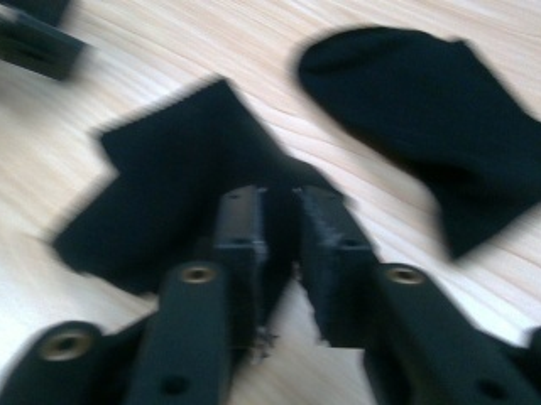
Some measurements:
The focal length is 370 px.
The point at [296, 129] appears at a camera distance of 19 centimeters.
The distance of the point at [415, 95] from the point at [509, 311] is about 11 centimeters.
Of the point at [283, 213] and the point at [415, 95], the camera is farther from the point at [415, 95].
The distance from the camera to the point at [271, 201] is 15 centimeters.
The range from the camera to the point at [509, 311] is 15 centimeters.
